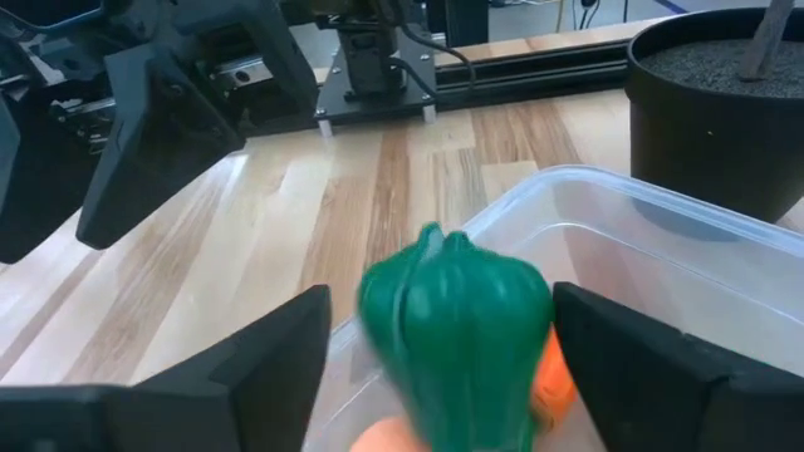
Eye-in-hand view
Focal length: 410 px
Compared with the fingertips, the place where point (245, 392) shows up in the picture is lower.
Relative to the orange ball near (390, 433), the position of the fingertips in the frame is higher.
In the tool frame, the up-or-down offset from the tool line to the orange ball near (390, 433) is 1.7 inches down.
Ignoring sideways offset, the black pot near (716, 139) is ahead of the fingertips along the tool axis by 3.9 inches.
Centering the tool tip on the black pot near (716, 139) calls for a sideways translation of 5.5 inches right.
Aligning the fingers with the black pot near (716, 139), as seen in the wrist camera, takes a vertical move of 1.1 inches up.
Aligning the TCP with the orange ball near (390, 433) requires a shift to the left.
